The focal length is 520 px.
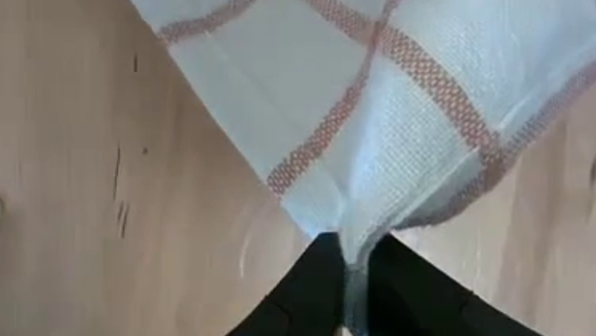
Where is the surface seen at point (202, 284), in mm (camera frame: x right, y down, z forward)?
(-39, 47, 214)

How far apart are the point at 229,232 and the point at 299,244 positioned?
2.9 cm

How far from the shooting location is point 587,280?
0.213m

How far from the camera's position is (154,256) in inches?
8.36

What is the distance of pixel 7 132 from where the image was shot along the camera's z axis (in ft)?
0.678

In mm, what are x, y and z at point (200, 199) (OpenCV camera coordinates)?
(-39, 12, 209)

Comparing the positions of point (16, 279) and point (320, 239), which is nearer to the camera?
point (320, 239)

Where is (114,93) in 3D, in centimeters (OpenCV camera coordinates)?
(-7.2, -2.9, 20.5)

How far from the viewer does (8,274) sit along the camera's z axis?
0.701 ft

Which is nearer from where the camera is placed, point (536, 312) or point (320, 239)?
point (320, 239)

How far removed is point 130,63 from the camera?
203mm

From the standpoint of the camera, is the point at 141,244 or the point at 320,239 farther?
the point at 141,244

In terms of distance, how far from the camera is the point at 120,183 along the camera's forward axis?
209 millimetres

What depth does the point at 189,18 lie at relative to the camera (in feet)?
0.622

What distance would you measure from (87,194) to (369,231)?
0.147 m

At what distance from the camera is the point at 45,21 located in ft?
0.661

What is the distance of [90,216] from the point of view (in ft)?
0.691

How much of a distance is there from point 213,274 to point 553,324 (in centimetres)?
14.4

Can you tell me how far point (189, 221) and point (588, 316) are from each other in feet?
0.561

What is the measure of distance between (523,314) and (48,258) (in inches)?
7.77

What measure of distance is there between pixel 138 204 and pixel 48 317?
61 millimetres
